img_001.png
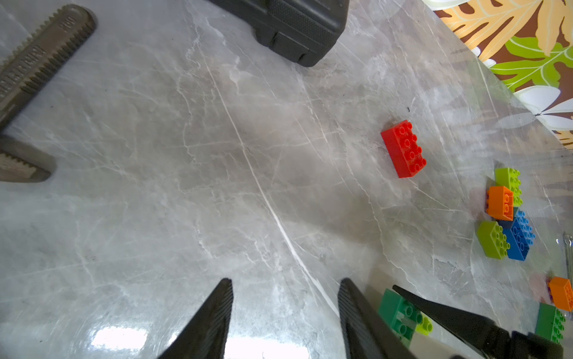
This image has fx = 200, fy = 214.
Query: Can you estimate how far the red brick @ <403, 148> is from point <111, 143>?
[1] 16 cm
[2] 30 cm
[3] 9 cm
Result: 2
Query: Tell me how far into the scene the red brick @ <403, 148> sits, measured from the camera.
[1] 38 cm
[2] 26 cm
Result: 2
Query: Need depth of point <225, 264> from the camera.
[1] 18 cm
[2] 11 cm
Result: 1
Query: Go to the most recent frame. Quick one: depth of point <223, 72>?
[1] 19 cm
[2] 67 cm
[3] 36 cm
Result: 1
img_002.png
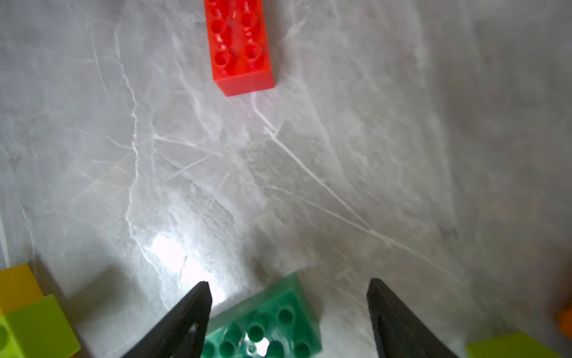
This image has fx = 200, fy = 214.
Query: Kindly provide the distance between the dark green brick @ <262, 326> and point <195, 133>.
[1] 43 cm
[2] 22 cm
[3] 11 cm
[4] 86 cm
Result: 3
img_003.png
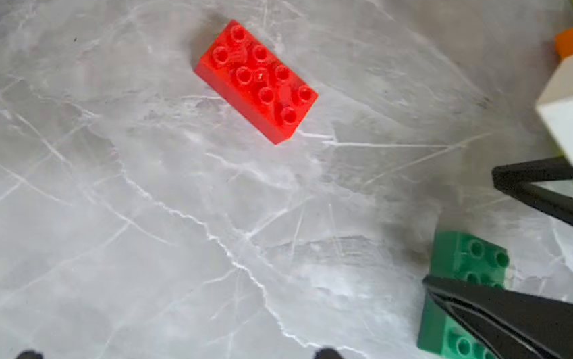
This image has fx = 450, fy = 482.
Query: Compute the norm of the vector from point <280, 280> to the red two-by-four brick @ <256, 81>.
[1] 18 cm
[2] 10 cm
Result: 2
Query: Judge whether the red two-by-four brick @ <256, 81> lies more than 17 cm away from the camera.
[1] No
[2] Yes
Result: 2
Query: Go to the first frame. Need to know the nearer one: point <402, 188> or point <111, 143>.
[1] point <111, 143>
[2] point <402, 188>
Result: 1
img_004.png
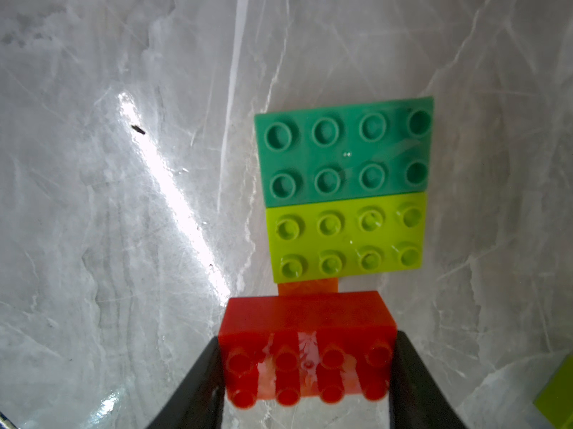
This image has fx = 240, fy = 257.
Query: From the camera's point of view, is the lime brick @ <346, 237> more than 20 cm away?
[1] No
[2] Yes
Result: 1
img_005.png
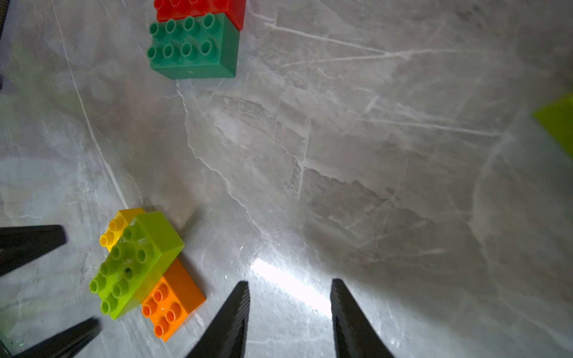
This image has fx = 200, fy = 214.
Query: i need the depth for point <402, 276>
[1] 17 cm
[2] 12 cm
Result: 2
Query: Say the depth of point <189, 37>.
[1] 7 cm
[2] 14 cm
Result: 2
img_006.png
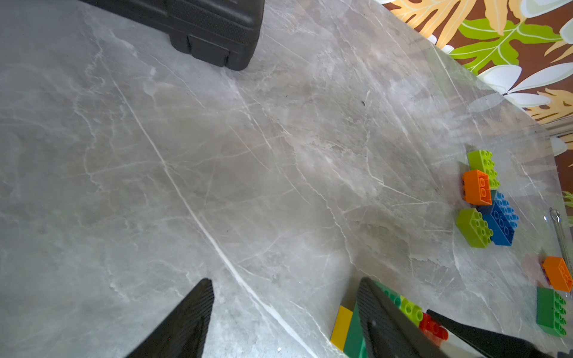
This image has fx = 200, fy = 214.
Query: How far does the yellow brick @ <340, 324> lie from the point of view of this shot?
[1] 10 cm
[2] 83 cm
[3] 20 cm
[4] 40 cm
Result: 3
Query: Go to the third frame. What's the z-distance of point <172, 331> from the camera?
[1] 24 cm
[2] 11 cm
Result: 1
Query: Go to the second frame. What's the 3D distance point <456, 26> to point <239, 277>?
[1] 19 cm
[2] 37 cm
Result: 1
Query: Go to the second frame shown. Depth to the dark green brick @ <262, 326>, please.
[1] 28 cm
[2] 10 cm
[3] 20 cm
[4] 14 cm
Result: 2
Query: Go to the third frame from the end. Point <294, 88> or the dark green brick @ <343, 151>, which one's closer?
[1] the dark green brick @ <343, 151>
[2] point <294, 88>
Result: 1
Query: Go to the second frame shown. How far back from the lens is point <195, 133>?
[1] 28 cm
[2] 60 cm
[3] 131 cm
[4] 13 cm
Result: 4
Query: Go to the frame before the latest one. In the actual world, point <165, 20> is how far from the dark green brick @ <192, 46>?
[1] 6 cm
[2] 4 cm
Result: 2
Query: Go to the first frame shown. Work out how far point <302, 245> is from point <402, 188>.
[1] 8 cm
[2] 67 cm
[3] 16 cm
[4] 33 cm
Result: 3
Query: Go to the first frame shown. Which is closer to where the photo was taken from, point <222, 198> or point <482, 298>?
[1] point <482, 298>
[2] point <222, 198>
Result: 2
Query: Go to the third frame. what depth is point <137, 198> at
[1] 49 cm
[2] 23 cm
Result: 2
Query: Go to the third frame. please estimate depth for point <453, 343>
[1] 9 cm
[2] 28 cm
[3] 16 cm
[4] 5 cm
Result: 2
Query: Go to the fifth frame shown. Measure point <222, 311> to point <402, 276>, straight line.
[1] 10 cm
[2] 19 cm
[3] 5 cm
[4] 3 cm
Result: 1
